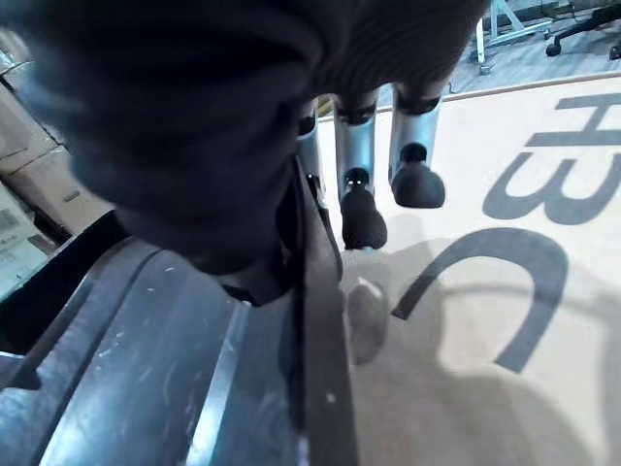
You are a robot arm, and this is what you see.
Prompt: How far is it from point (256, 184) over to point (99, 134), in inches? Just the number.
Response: 1.0

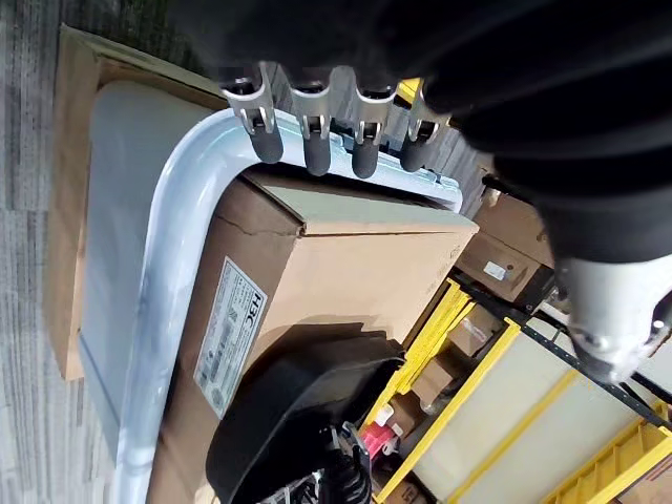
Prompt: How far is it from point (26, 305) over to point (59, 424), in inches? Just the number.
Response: 16.4

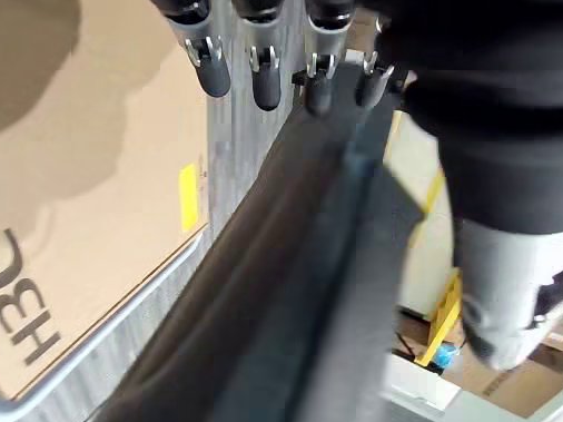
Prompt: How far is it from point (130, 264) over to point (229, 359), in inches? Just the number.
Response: 16.2

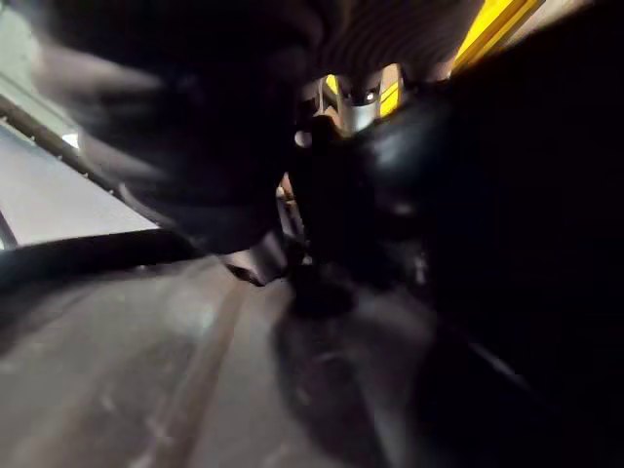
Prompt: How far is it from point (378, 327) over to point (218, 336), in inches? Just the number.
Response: 2.0

